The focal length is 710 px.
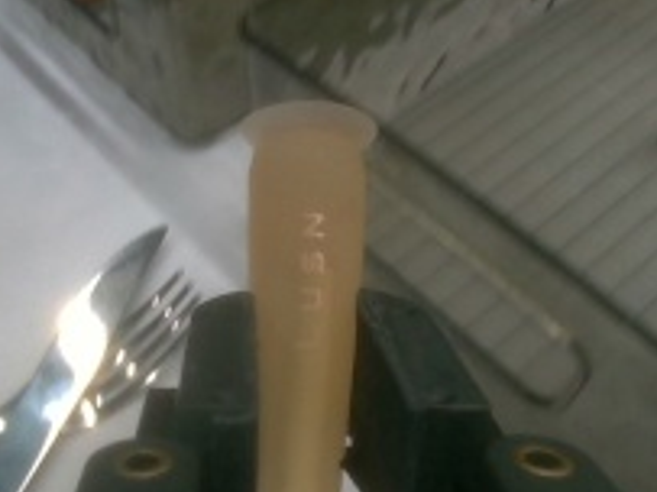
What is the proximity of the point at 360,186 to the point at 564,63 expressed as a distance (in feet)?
0.75

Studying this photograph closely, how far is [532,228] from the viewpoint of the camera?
0.794 ft

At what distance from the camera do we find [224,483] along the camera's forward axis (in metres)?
0.07

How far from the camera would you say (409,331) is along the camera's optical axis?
87mm

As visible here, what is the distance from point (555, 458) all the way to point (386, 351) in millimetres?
20

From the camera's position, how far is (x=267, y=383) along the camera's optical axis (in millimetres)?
84

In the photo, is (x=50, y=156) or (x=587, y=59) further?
(x=587, y=59)

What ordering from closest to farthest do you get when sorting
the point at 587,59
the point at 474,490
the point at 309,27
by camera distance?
1. the point at 474,490
2. the point at 309,27
3. the point at 587,59

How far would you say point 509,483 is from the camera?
6.5cm

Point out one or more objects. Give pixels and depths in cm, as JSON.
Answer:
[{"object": "spoon", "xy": [302, 335], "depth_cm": 8.3}]

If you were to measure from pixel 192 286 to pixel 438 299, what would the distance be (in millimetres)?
84

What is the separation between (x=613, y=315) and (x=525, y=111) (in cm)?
15.4

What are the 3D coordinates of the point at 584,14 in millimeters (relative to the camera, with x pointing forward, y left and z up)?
(310, -103, 94)

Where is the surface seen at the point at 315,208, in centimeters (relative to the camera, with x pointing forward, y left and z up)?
(8.5, 0.2, 0.4)

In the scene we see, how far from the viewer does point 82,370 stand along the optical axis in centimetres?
20.5

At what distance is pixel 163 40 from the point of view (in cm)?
22.2

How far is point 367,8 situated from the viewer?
21.9cm

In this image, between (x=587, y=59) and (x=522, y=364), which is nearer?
(x=522, y=364)
